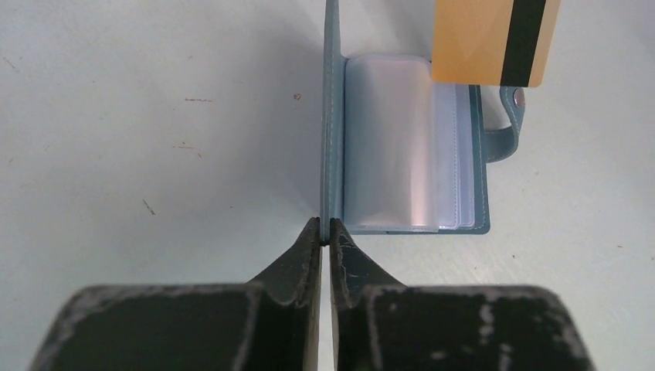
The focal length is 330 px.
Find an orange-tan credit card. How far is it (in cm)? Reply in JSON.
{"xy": [492, 32], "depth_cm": 15.7}
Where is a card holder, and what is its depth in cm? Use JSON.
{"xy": [408, 147], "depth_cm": 18.1}
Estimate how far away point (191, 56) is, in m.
0.197
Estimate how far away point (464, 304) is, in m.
0.033
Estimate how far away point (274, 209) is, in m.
0.189
